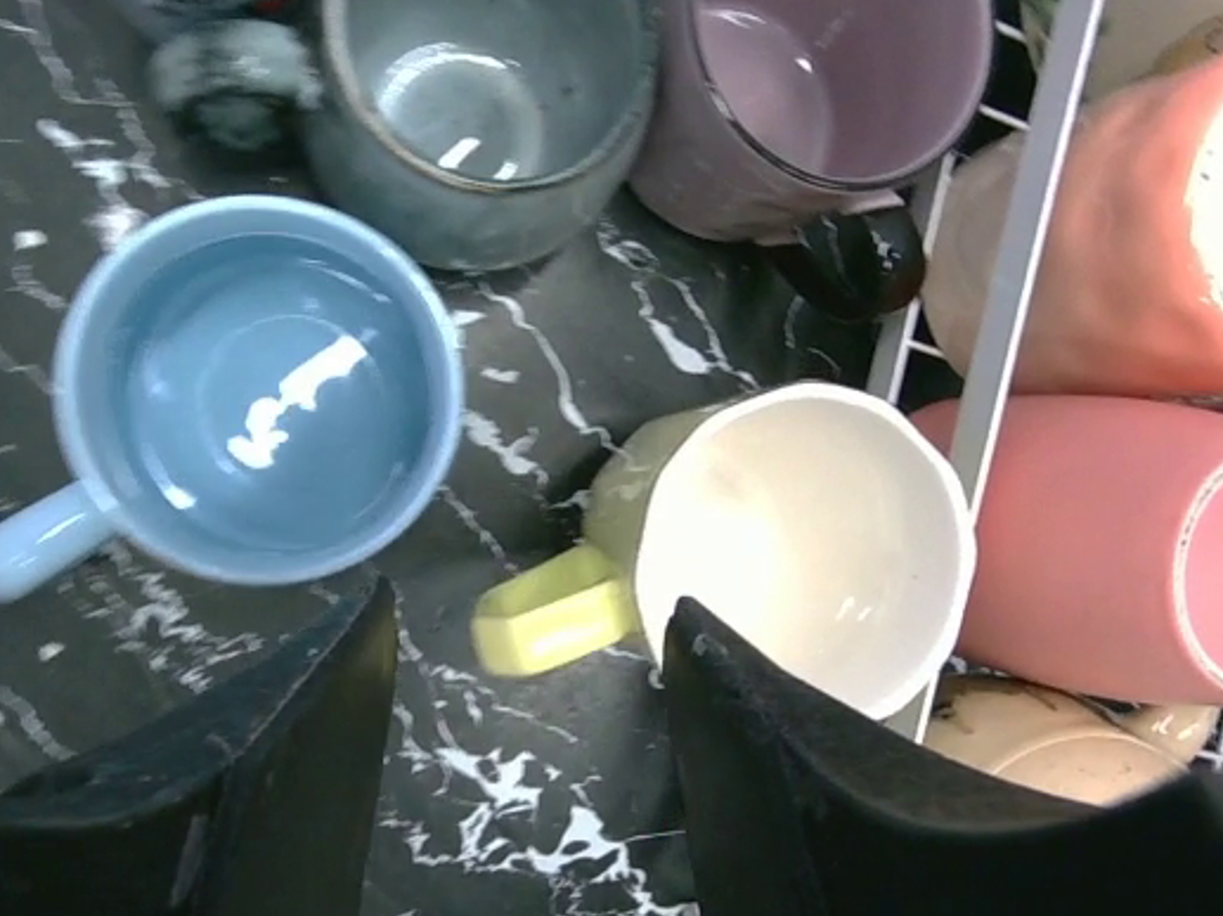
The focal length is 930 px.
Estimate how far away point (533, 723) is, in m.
0.319
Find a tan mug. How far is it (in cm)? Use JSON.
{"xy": [1039, 739], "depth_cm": 23.0}
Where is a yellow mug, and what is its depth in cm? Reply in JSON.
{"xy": [798, 505], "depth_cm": 24.3}
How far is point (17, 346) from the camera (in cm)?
27.8
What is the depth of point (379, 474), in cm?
29.6
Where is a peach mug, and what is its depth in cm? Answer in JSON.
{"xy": [1172, 268], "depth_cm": 21.0}
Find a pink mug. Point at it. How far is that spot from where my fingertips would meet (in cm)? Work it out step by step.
Where the fingertips would meet: pixel (525, 605), depth ≈ 14.9 cm
Pink mug: pixel (1146, 526), depth ≈ 19.9 cm
Ahead = object depth − fingertip depth = 19.9 − 14.9 = 5.0 cm
Right of the fingertips ≈ 13.4 cm
Down from the fingertips ≈ -1.0 cm
Straight-line distance = √(ahead² + right² + down²) = √(5.0² + 13.4² + (-1.0)²) = 14.3 cm
